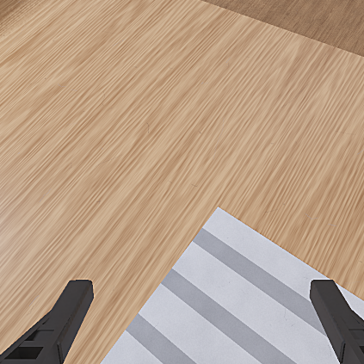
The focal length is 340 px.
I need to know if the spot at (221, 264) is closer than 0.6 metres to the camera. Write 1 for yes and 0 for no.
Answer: 1
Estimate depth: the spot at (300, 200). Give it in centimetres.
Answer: about 29.2 centimetres
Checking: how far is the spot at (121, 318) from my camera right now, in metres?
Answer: about 0.270 metres
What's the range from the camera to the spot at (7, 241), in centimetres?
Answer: about 31.3 centimetres
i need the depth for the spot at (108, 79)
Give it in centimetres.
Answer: about 38.6 centimetres
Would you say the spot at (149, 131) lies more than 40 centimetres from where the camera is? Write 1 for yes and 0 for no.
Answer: 0
